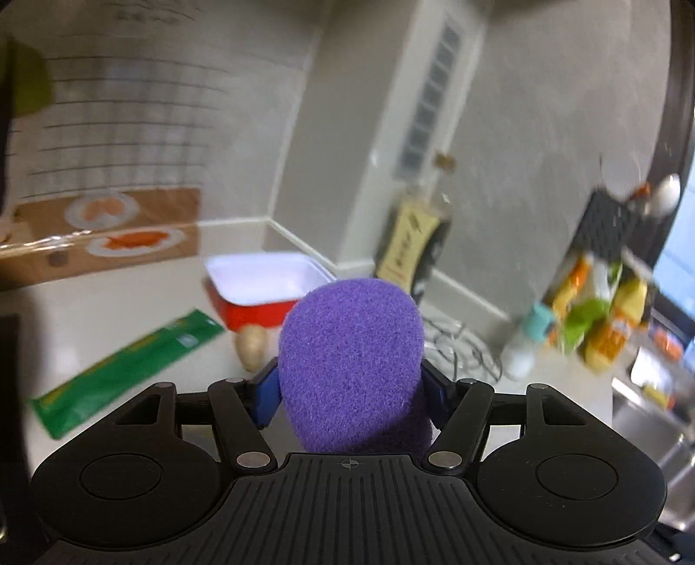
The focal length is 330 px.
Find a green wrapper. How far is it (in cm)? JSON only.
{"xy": [126, 376], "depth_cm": 26.6}
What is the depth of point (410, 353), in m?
0.123
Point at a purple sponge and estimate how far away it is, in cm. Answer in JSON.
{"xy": [352, 361], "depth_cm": 12.1}
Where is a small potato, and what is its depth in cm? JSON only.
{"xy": [251, 346], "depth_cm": 33.6}
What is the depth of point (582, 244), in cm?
42.1
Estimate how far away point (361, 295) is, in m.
0.131
